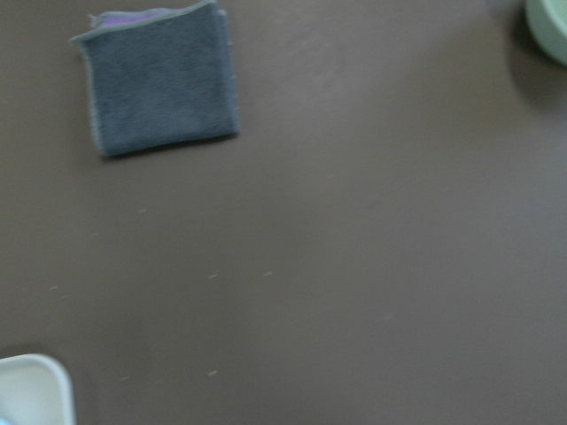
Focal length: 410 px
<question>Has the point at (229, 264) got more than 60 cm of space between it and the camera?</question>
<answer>No.</answer>
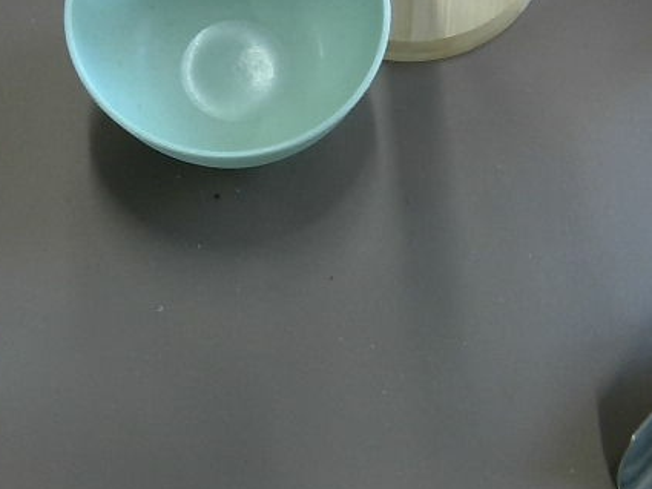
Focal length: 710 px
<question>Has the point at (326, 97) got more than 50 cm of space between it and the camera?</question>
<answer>No.</answer>
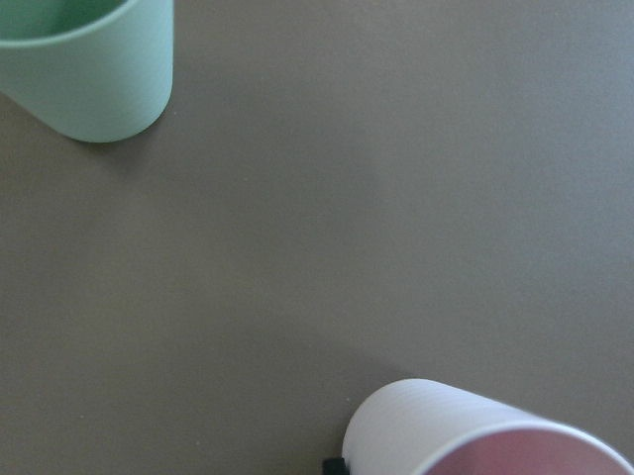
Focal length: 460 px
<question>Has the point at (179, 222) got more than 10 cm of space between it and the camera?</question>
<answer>Yes.</answer>
